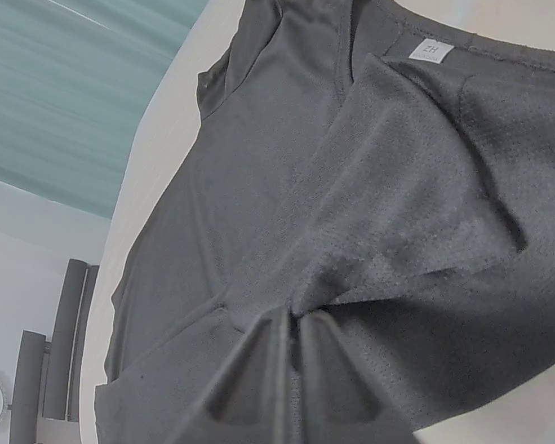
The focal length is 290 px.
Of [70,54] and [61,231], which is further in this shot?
[61,231]

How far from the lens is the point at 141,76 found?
1548 mm

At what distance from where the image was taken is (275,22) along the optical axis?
0.251 m

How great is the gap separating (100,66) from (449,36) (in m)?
1.968

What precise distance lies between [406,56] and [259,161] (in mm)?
126

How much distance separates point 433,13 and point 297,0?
0.141 meters

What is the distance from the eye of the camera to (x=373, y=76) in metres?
0.112

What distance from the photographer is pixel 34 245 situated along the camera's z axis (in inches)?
77.80

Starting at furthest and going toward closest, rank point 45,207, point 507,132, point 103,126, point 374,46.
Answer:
point 45,207 → point 103,126 → point 374,46 → point 507,132

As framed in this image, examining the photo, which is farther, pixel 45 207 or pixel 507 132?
pixel 45 207

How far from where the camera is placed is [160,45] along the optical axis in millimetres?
1412

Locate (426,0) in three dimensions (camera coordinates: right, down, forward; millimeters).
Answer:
(85, -120, 121)

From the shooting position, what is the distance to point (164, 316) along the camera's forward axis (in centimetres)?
29.6

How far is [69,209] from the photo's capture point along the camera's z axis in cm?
234.1

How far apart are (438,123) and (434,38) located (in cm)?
6.6

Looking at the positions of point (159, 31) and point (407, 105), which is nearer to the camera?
point (407, 105)

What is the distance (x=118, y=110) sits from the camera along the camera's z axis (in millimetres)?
1720

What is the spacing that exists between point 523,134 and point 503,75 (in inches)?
1.34

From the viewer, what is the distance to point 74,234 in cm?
225.4

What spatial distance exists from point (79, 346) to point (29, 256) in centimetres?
80.7

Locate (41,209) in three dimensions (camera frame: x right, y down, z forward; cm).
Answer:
(-201.9, -1.5, 212.4)

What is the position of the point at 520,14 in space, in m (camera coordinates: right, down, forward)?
(0.104, -0.082, 0.079)

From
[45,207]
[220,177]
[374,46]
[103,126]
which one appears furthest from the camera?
[45,207]
